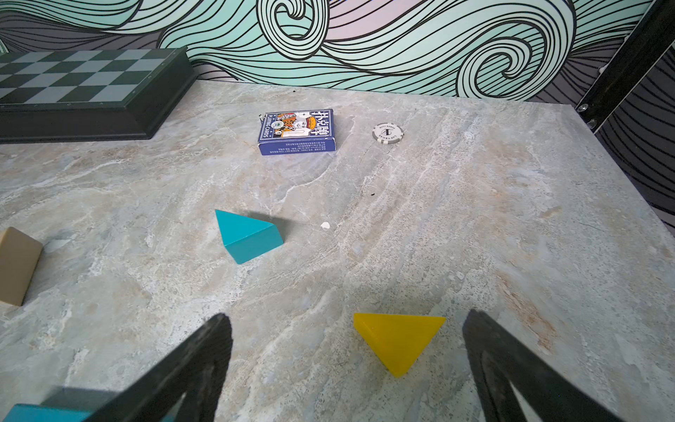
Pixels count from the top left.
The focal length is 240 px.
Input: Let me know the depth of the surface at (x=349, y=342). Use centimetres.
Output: Approximately 16.9 cm.
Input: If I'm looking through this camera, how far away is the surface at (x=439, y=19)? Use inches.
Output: The camera is 13.3 in from the surface at (x=439, y=19).
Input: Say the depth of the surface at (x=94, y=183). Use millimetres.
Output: 273 mm.
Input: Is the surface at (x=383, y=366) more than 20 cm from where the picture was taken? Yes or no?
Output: no
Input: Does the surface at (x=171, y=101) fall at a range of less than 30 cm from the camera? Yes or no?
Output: no
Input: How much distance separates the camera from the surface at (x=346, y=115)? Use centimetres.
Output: Roughly 37.2 cm.
